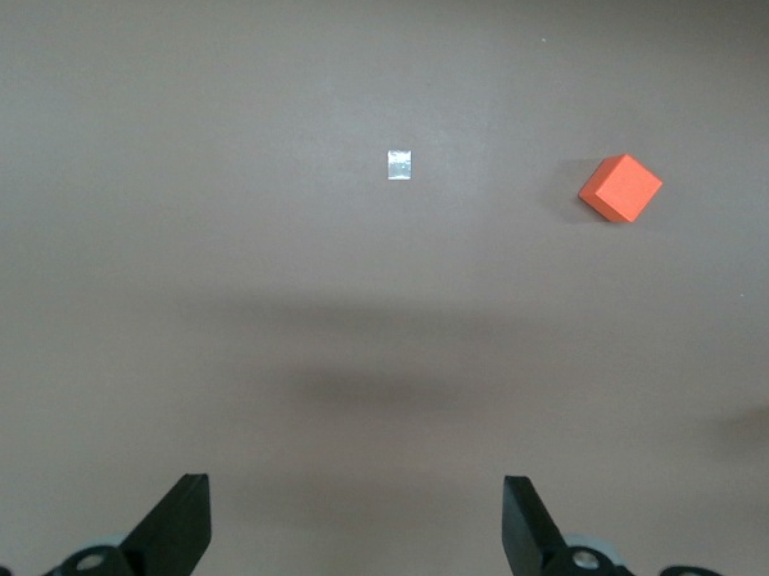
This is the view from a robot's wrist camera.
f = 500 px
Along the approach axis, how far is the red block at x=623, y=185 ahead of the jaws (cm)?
approx. 34.0 centimeters
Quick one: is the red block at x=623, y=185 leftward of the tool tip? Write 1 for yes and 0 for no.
0
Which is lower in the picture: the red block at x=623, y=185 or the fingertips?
the fingertips
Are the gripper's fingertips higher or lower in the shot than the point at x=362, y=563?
higher
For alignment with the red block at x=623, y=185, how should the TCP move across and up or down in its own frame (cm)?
right 24.1 centimeters, up 14.6 centimeters
